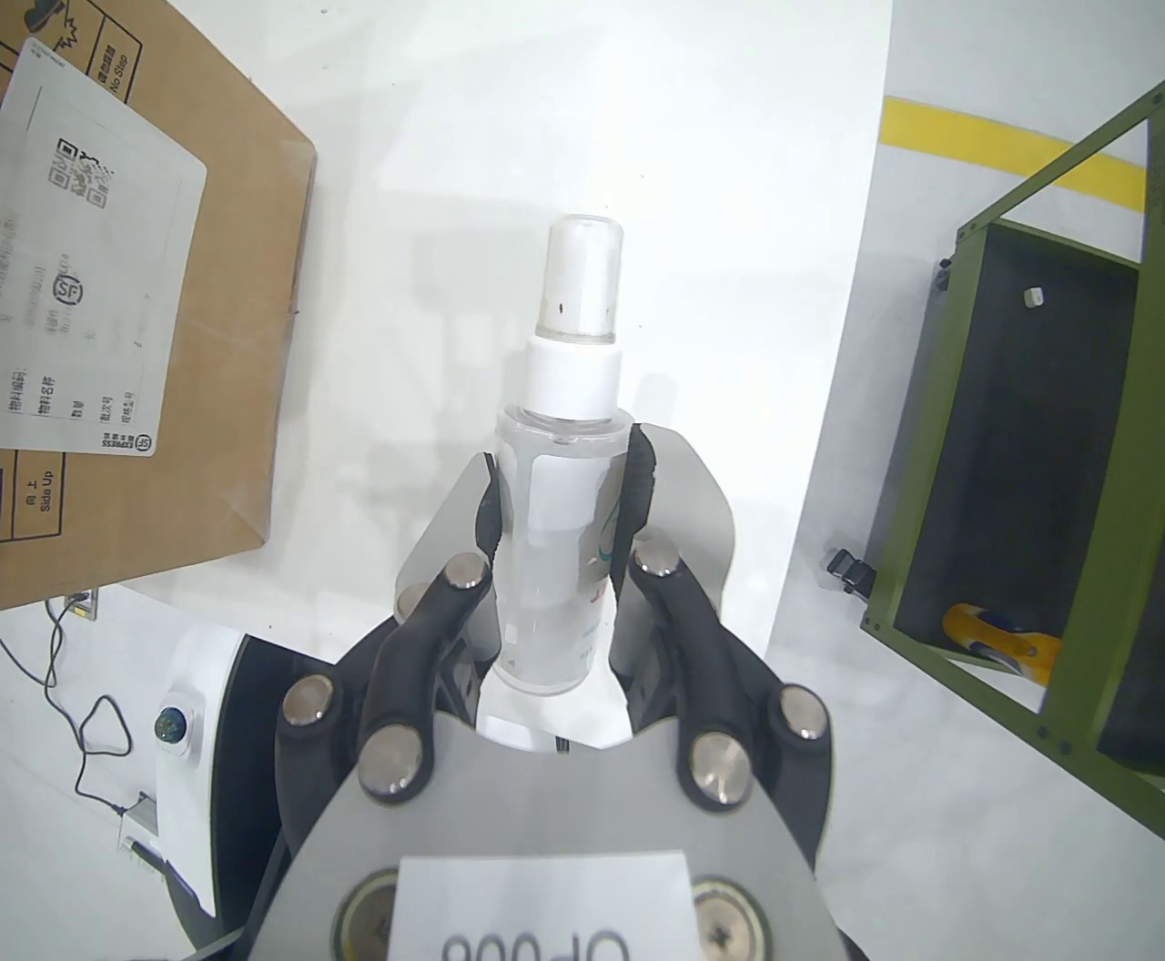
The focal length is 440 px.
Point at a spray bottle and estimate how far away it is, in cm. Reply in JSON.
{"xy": [564, 435], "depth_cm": 10.4}
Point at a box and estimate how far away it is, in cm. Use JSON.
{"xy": [179, 491], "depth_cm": 19.9}
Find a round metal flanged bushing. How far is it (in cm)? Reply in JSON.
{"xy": [309, 699], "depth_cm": 6.9}
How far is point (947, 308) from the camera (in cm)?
65.5
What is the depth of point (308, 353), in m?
0.247
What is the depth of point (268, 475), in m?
0.250
